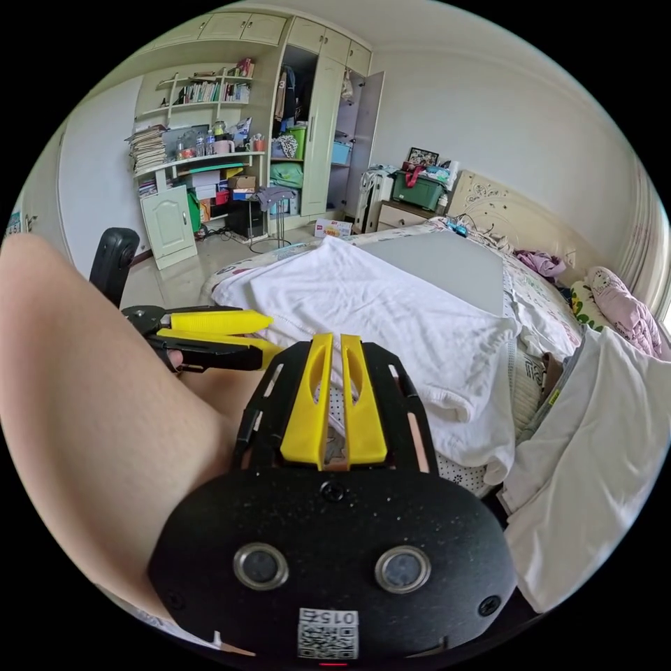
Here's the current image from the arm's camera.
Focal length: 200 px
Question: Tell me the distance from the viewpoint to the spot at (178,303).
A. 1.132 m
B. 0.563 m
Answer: A. 1.132 m

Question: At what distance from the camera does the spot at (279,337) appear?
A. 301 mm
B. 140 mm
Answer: A. 301 mm

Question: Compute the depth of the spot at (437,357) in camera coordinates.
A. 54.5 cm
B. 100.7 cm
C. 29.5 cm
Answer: C. 29.5 cm

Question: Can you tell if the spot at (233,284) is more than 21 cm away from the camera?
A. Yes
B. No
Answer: A. Yes

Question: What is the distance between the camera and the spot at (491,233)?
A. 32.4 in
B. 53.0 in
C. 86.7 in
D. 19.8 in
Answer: B. 53.0 in

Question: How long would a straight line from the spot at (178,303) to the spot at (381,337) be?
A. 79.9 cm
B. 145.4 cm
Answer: B. 145.4 cm

